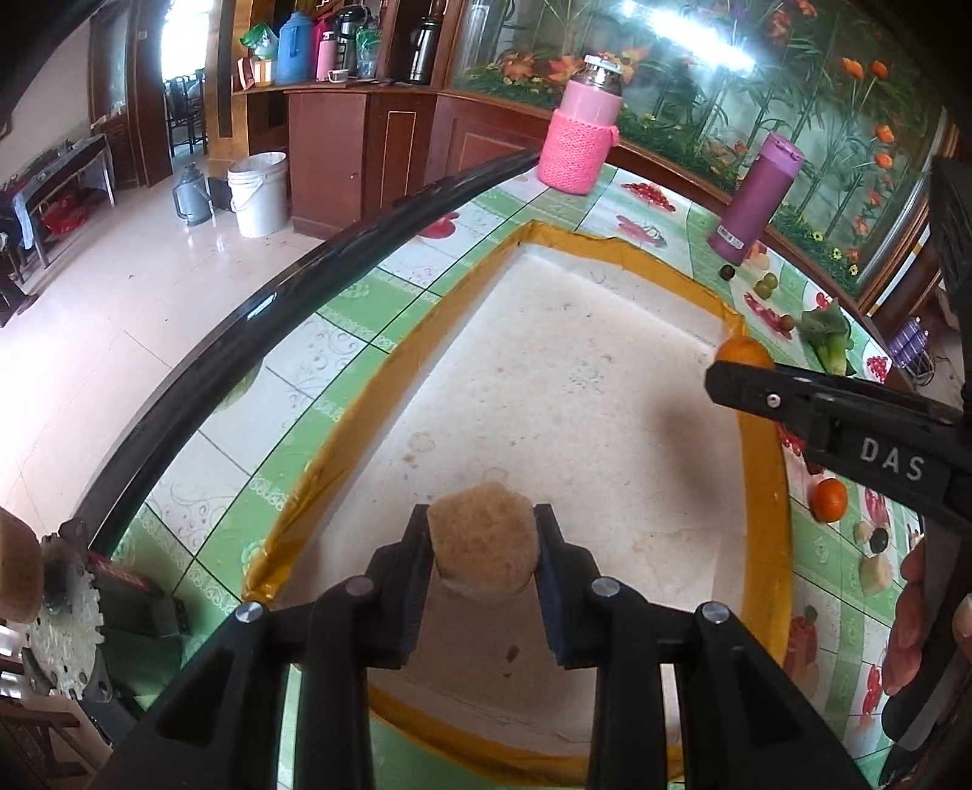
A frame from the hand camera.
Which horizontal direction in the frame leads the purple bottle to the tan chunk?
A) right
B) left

B

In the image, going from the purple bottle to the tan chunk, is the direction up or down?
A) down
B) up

A

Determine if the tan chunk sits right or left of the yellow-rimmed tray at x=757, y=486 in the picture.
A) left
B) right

A

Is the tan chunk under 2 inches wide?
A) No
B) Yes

B

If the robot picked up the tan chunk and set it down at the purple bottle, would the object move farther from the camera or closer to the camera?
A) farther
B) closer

A

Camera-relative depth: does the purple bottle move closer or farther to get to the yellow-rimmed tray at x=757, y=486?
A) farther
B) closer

B

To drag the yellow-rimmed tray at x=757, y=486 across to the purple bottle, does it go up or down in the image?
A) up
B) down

A

